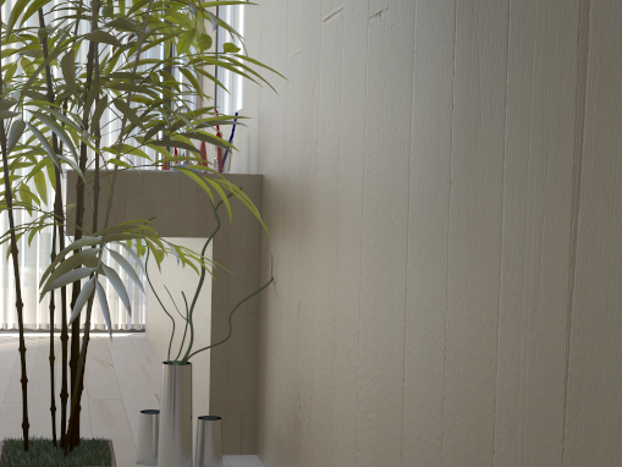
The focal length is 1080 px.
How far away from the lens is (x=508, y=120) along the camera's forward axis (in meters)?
1.35

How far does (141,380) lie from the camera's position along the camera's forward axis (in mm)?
4087

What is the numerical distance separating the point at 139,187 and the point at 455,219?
1.52m

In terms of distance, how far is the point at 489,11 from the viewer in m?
1.41

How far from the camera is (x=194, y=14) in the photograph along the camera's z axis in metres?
1.71

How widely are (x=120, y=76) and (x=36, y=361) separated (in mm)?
3016

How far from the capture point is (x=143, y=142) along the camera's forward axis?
180 cm

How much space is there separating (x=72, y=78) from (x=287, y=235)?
1.24m

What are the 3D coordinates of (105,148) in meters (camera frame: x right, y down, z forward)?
(-0.30, -0.13, 1.57)

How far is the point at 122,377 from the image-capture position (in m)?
4.15

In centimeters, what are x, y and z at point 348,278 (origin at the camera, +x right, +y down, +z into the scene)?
(7, 8, 206)

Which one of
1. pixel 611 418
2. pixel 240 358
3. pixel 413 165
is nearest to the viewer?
pixel 611 418

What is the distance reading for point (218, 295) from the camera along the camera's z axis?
294 centimetres

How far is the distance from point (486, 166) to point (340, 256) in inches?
29.3

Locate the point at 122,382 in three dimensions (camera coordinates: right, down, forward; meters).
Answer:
(-0.71, 0.56, 4.04)

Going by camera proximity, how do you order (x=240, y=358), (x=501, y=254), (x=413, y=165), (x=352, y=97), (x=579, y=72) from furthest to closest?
(x=240, y=358)
(x=352, y=97)
(x=413, y=165)
(x=501, y=254)
(x=579, y=72)

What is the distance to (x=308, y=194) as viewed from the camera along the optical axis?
240 cm

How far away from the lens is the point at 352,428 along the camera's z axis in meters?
2.01

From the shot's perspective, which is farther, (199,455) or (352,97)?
(199,455)

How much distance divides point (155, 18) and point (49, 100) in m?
0.26

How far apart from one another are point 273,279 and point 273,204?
0.63ft

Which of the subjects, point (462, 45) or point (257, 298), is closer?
point (462, 45)

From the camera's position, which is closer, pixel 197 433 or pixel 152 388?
pixel 197 433
